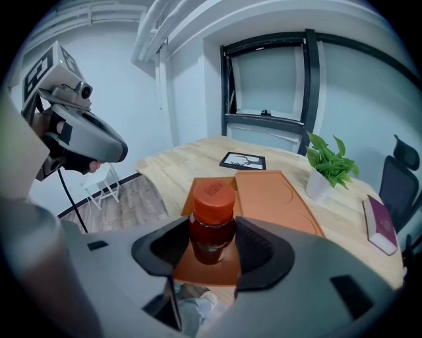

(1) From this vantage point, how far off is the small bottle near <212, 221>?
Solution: Around 7.6 centimeters.
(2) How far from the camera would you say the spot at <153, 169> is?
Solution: Around 46.3 centimeters.
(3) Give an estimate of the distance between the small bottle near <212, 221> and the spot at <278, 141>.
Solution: Around 110.6 centimeters.
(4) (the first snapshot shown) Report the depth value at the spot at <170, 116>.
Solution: Around 136.9 centimeters.
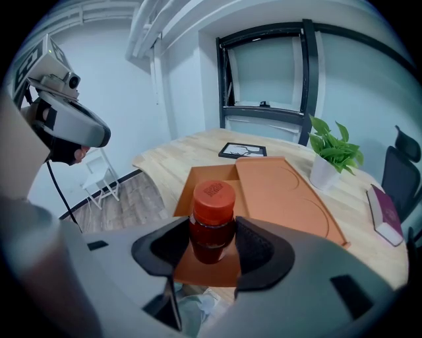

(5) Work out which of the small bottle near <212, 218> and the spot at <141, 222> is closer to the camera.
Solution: The small bottle near <212, 218>.
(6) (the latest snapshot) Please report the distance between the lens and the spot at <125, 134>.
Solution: Around 118.7 centimeters.
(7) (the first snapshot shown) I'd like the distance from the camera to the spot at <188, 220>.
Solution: Around 9.6 centimeters.
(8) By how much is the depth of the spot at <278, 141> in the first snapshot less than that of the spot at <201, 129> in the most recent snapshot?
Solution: 21.9 centimeters.
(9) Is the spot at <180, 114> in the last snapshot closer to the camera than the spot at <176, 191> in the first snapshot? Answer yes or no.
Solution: No.
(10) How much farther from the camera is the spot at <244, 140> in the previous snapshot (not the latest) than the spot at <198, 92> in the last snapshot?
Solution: 27.0 centimeters.
